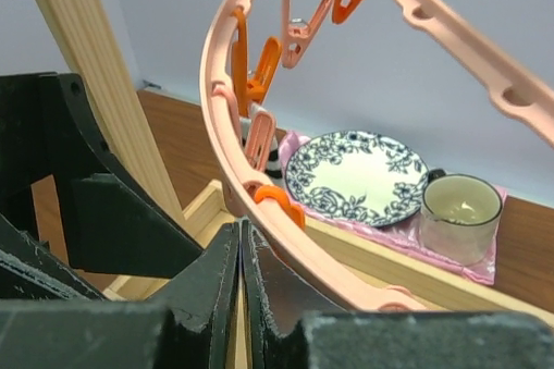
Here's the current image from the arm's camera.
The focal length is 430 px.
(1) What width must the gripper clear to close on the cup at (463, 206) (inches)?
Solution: About 3.4 in
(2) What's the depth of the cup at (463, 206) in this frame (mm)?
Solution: About 549 mm
